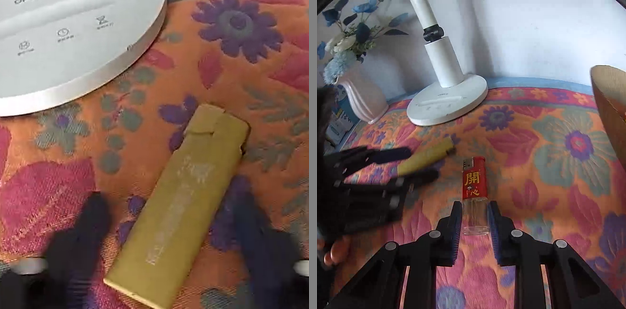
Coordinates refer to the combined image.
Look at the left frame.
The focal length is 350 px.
Question: For my lab report, what is the width of the yellow lighter near [182, 207]? Reply in plain English.
Answer: Probably around 23 millimetres.

